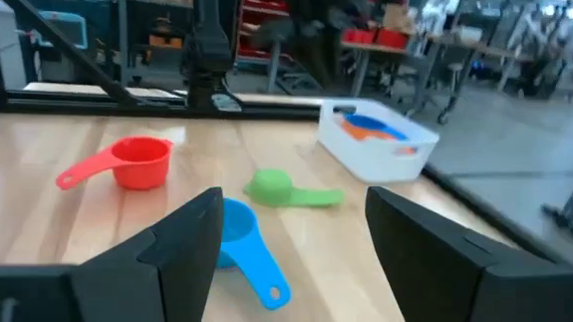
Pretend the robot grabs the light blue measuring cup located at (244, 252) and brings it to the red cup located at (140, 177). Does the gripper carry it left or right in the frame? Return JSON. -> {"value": "left"}
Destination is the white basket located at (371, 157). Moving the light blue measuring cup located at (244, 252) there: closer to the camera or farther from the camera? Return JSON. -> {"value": "farther"}
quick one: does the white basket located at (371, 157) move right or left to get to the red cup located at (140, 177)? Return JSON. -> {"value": "left"}
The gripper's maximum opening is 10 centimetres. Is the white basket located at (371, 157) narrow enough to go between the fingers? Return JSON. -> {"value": false}
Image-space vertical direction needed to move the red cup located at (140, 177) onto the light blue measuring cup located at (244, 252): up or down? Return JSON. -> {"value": "down"}
